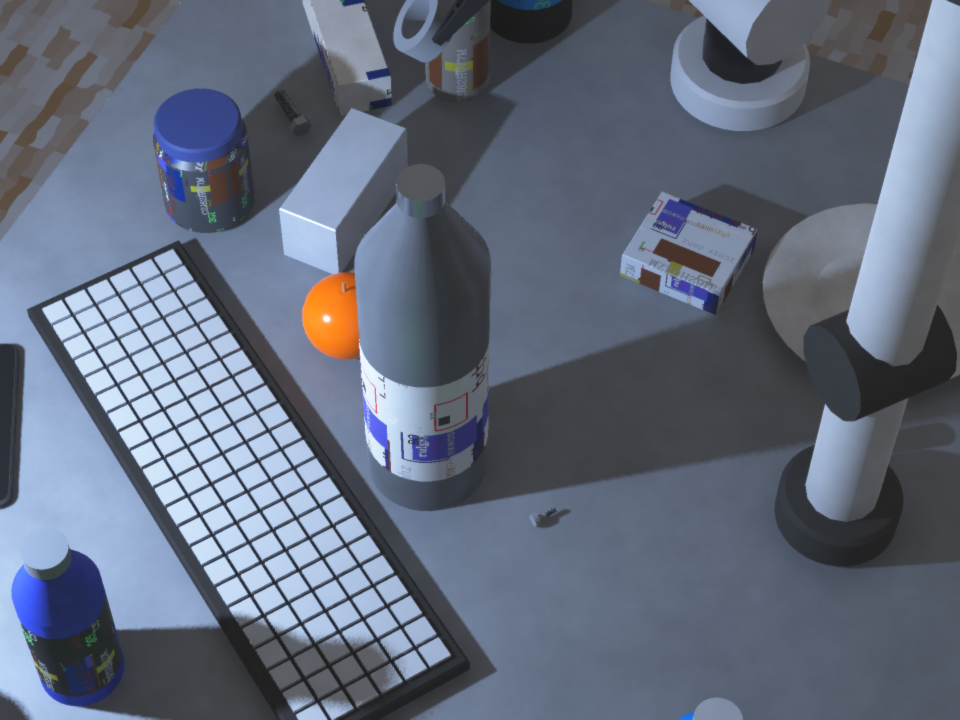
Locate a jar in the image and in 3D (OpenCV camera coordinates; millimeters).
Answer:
(203, 160), at (-209, -151, 1591)

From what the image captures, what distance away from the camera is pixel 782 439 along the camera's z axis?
155.2cm

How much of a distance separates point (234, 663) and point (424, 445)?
198 mm

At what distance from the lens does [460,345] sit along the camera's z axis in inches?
53.64

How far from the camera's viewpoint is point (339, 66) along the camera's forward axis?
1.719 meters

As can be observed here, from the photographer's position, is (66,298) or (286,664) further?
(66,298)

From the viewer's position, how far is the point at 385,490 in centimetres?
151.3

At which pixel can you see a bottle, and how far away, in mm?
(424, 346), 1351 mm

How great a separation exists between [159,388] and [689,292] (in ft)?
1.342

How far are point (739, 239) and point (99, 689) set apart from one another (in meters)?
0.596

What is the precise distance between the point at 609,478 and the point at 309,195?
32.0cm

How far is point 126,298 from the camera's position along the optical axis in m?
1.604

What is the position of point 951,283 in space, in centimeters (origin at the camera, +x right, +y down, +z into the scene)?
(36.6, -5.9, 162.9)

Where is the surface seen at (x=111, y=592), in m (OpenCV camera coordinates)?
(-0.258, 0.163, 1.473)

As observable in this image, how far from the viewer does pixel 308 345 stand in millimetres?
1600

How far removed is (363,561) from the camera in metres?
1.470

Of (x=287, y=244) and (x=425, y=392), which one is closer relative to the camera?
(x=425, y=392)

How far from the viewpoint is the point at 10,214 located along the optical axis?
8.296 feet

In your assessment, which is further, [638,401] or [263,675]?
[638,401]
